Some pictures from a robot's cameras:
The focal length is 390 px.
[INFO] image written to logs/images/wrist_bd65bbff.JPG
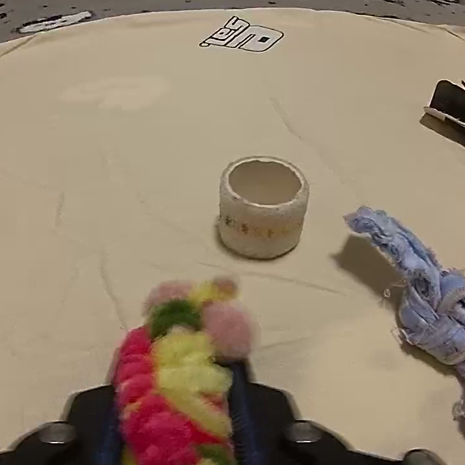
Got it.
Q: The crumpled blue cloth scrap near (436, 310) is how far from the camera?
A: 11.0cm.
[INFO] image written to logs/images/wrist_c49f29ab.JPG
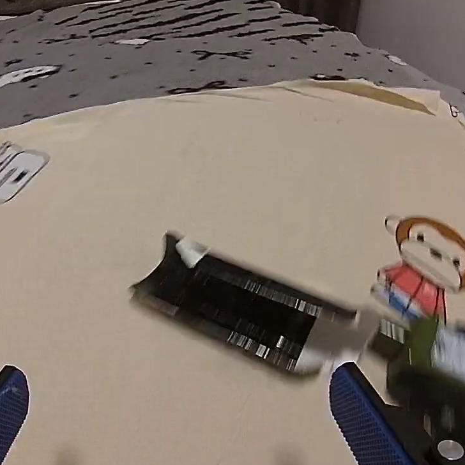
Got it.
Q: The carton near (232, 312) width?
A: It's about 4.5cm across.
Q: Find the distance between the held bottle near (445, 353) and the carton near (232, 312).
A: roughly 12.1cm
